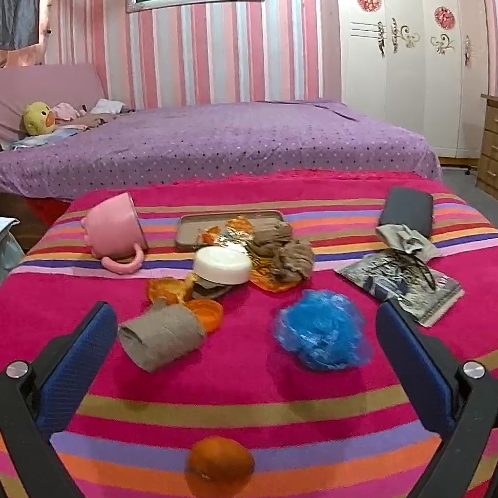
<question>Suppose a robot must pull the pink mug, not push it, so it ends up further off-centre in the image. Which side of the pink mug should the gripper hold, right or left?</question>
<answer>Left</answer>
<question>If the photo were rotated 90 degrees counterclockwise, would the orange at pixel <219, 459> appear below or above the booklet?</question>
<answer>Below</answer>
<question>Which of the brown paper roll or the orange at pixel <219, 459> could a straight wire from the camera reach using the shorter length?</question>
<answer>The orange</answer>
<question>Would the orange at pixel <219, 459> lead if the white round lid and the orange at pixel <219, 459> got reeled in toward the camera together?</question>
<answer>Yes</answer>
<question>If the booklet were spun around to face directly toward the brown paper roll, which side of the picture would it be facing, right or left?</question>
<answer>Left</answer>
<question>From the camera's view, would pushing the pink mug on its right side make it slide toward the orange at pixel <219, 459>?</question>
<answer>No</answer>
